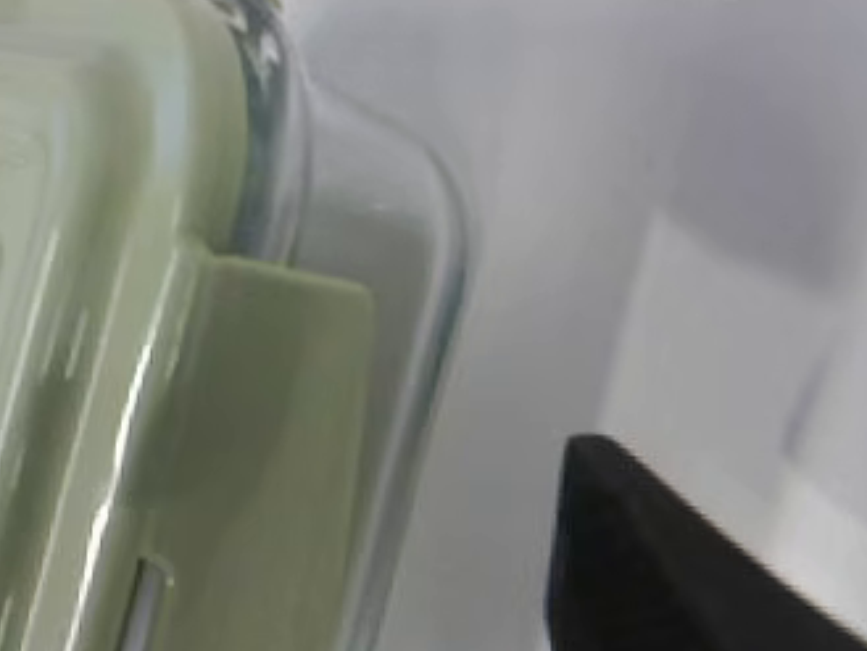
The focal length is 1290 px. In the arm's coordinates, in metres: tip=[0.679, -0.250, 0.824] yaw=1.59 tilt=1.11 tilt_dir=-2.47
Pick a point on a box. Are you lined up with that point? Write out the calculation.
Box: at (130, 465)
Spot straight below the gripper: (626, 572)
Error right in the picture ≈ -0.020 m
Error up in the picture ≈ 0.008 m
Picture right, in the arm's axes = (cos(yaw), sin(yaw)) = (cos(1.59), sin(1.59)) = (-0.019, 1.000)
Picture up, in the arm's axes = (-sin(yaw), cos(yaw)) = (-1.000, -0.019)
Move = error right · picture right + error up · picture up = -0.020 · (-0.019, 1.000) + 0.008 · (-1.000, -0.019) = (-0.008, -0.020) m
Target = tip + move = (0.679, -0.250) + (-0.008, -0.020) = (0.671, -0.270) m
Distance to move = √((-0.008)² + (-0.020)²) = 0.022 m
Lined up (within 0.02 m)? 0.022 ≥ 0.02, so no
